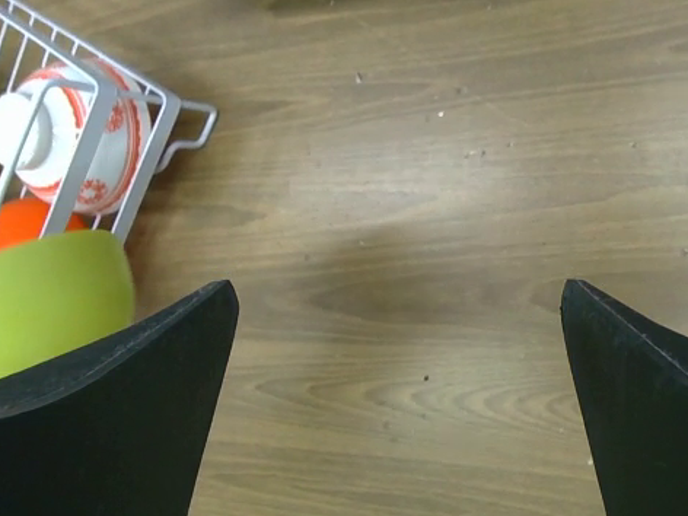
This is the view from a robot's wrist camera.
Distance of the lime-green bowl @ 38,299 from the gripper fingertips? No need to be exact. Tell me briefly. The Euclidean distance from the gripper fingertips to the lime-green bowl @ 38,299 is 17 centimetres.
